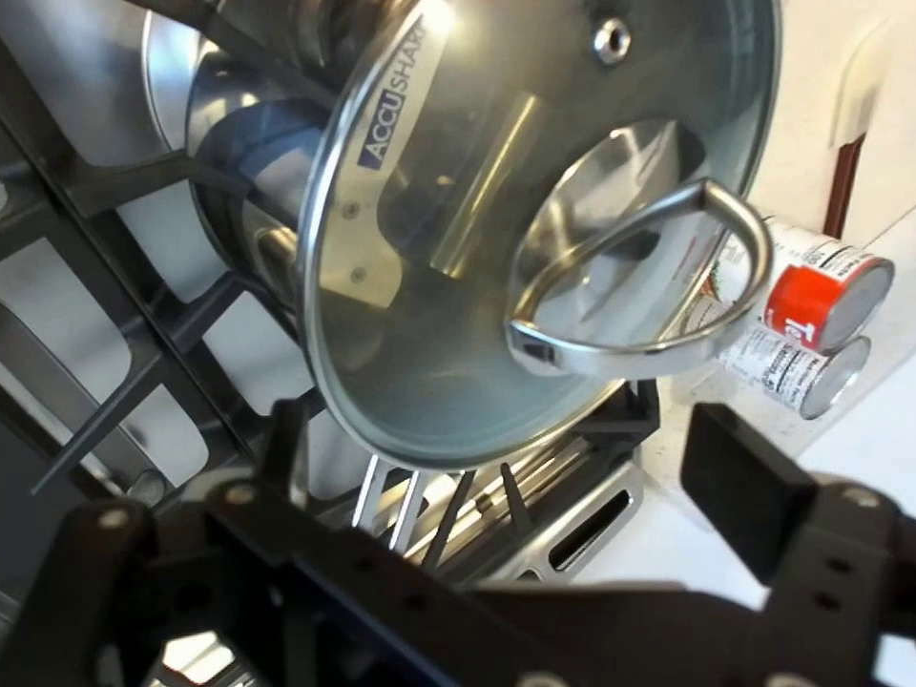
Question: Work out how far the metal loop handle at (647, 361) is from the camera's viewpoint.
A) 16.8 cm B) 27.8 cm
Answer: A

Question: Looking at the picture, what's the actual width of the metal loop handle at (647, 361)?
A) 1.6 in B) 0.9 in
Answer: A

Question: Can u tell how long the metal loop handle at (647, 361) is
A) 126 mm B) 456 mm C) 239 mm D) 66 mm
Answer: D

